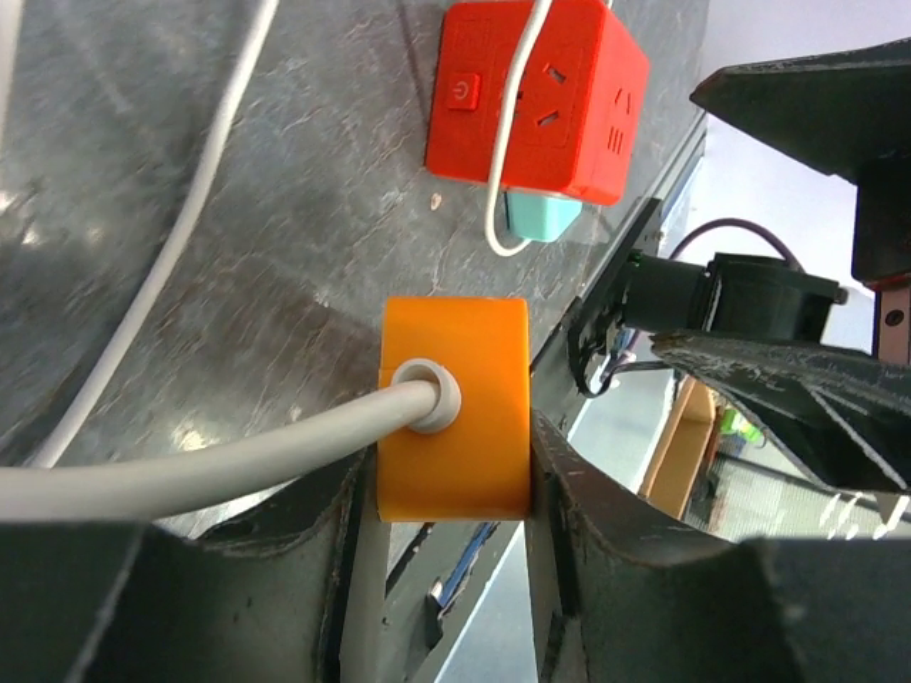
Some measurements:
For the red cube socket and the orange block near (470,470), which is closer to the gripper's fingertips? orange block
In this frame, does nudging the teal plug right put more distance between it and the gripper? Yes
Vertically in the frame, which direction is the red cube socket from the teal plug: down or up? up
If someone dragged the orange block near (470,470) to the teal plug, would that drag bring the object closer to the camera or farther from it? farther
